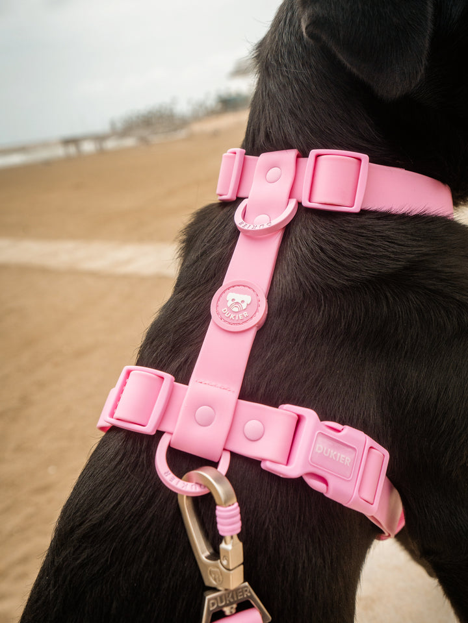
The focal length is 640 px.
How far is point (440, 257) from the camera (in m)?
0.355
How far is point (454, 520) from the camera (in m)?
0.346
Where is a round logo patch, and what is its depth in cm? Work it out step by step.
Location: (238, 306)
Edges: (211, 310), (266, 302)
Apparent span = √((266 - 211)² + (310 - 302)²) = 56 px
Real span ≈ 3.0 cm
Depth = focal length × real span / apparent span = 640 × 3.0 / 56 = 34.3 cm
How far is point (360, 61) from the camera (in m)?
0.343
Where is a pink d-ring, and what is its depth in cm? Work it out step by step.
Location: (177, 481)
Edges: (155, 463), (225, 475)
Apparent span = √((225 - 155)² + (475 - 463)²) = 71 px
Real span ≈ 3.6 cm
Depth = focal length × real span / apparent span = 640 × 3.6 / 71 = 32.5 cm
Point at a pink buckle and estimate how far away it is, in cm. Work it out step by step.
Location: (335, 462)
Edges: (279, 407), (381, 490)
Apparent span = √((381 - 279)² + (490 - 407)²) = 132 px
Real span ≈ 6.7 cm
Depth = focal length × real span / apparent span = 640 × 6.7 / 132 = 32.5 cm
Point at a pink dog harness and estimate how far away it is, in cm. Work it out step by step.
Location: (238, 328)
Edges: (204, 492), (318, 152)
Apparent span = √((318 - 204)² + (492 - 152)²) = 359 px
Real span ≈ 19.2 cm
Depth = focal length × real span / apparent span = 640 × 19.2 / 359 = 34.2 cm
